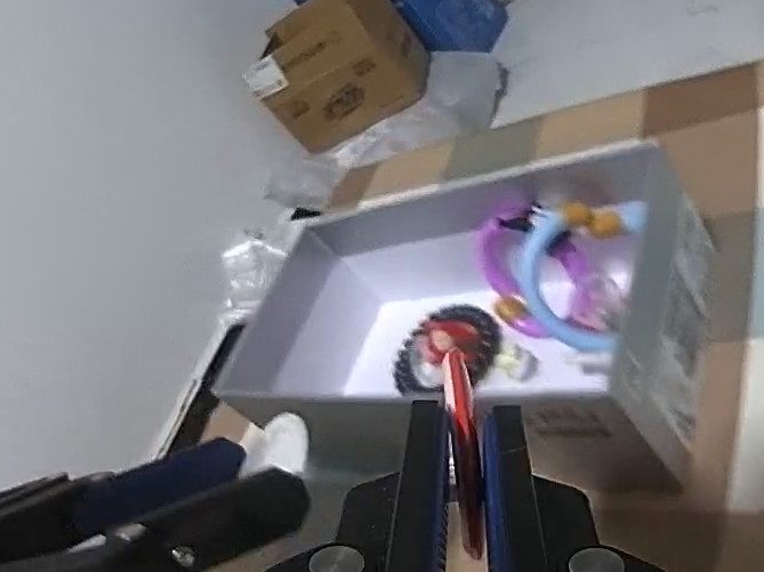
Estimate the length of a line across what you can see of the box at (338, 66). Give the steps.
True size ≈ 29.2 cm
Endpoints: (274, 114), (402, 20)
Apparent size = √((402 − 274)² + (114 − 20)²) = 159 px
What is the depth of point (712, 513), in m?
0.194
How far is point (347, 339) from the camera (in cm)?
34.1
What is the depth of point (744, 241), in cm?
25.8
